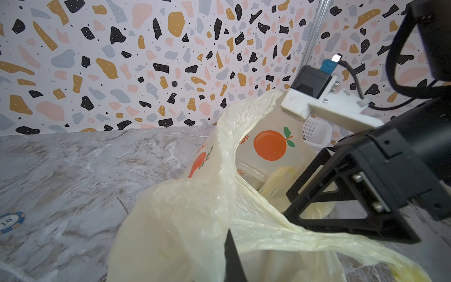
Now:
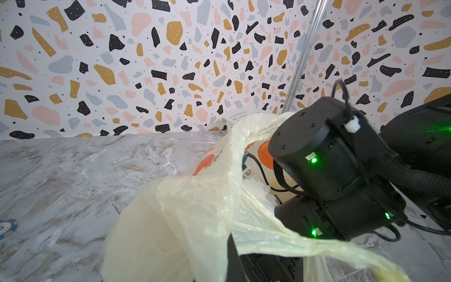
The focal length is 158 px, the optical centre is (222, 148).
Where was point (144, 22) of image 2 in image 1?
[145, 13]
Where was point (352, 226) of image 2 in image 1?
moved
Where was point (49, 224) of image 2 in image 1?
[56, 217]
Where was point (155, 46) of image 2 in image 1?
[156, 38]
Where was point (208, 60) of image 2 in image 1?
[210, 52]
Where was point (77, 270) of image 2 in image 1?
[84, 262]
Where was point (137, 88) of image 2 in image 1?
[140, 82]
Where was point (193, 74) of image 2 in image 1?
[195, 67]
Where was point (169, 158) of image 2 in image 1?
[172, 152]
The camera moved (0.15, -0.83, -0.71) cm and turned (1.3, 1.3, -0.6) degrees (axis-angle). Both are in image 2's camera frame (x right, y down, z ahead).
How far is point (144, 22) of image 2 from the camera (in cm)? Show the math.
Match in image 1: (145, 13)
Lens distortion: small, but non-square pixels can throw off triangulation
Depth by eye ≈ 47.8 cm
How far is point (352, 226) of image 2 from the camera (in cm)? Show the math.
Match in image 1: it moved, so can't triangulate
Depth by eye ≈ 14.4 cm
